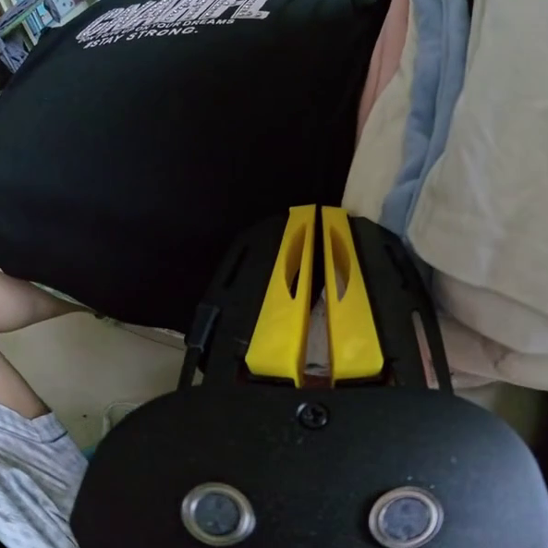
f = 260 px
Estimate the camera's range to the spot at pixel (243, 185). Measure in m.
roughly 0.211 m
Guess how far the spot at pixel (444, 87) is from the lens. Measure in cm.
roughly 10.7 cm
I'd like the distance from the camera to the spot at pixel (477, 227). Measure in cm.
roughly 7.2 cm
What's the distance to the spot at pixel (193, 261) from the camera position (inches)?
roughly 9.2 in
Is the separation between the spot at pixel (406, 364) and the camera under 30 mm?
no
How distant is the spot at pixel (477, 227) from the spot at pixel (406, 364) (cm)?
roughly 5.4 cm
